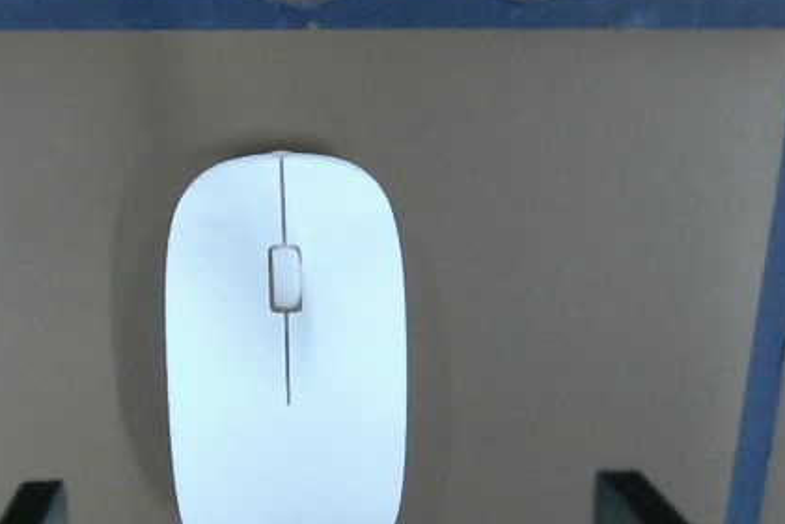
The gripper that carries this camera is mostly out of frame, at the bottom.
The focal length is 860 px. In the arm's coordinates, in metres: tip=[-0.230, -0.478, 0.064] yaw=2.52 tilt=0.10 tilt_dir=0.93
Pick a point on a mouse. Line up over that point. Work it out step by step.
Mouse: pixel (284, 248)
Going straight down, the gripper lands at: (312, 390)
Error right in the image ≈ -0.006 m
Error up in the image ≈ 0.035 m
Image right, in the arm's axes = (cos(yaw), sin(yaw)) = (cos(2.52), sin(2.52)) = (-0.813, 0.582)
Image up, in the arm's axes = (-sin(yaw), cos(yaw)) = (-0.582, -0.813)
Move = error right * image right + error up * image up = -0.006 * (-0.813, 0.582) + 0.035 * (-0.582, -0.813) = (-0.015, -0.032) m
New position = tip + move = (-0.230, -0.478) + (-0.015, -0.032) = (-0.245, -0.510) m
Length of the move = sqrt((-0.015)^2 + (-0.032)^2) = 0.035 m
Already lined up (within 0.02 m)? 0.035 >= 0.02, so no
